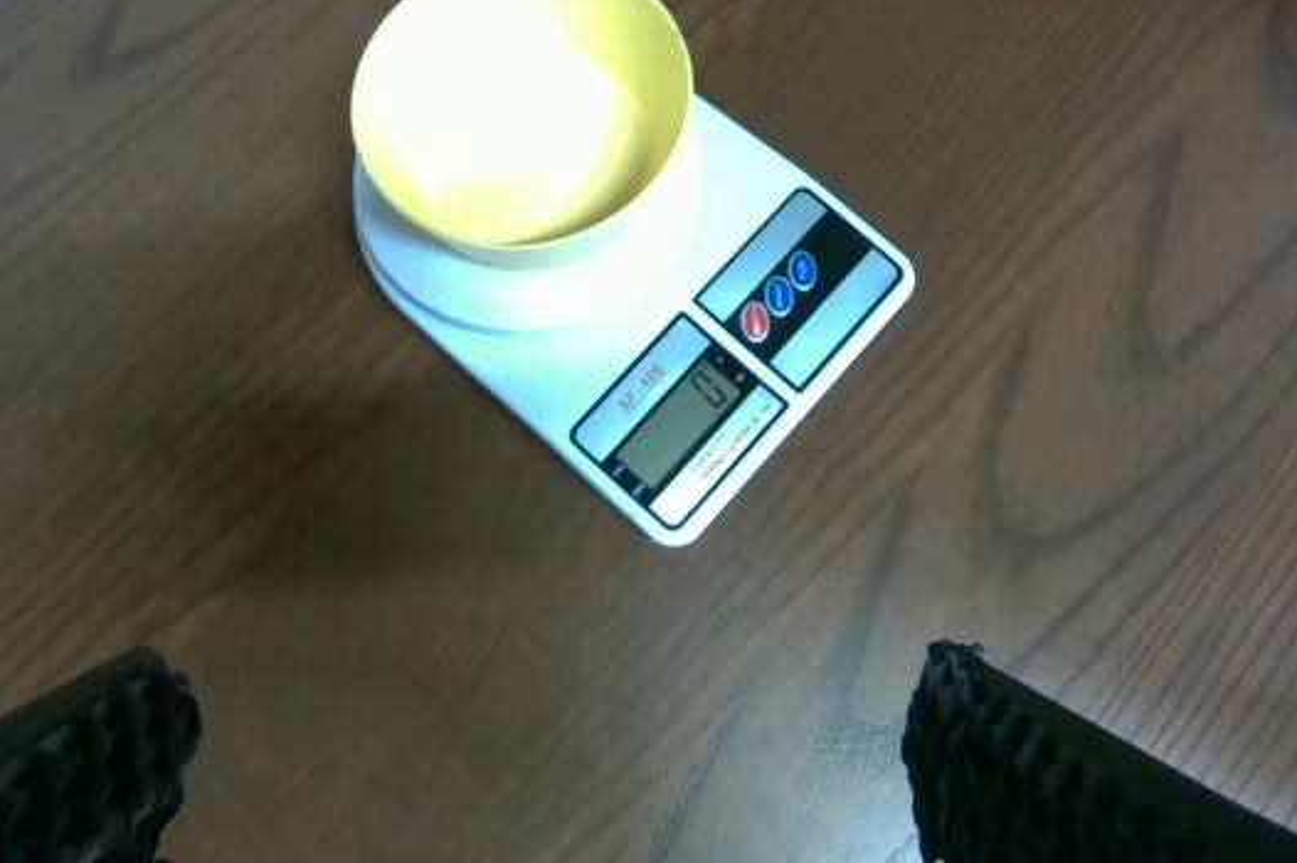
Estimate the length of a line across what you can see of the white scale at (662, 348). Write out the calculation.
True span ~ 15.1 cm
Edges: (493, 391), (731, 121)
Span in the image = sqrt((731 - 493)**2 + (391 - 121)**2) = 360 px
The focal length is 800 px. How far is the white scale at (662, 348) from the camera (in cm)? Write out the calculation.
Depth = focal length * true span / span in the image = 800 * 15.1 / 360 = 33.6 cm
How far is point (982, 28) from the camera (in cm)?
36.1
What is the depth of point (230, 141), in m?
0.383
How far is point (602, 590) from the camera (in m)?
0.312
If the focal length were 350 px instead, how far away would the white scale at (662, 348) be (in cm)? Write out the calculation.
Depth = focal length * true span / span in the image = 350 * 15.1 / 360 = 14.7 cm
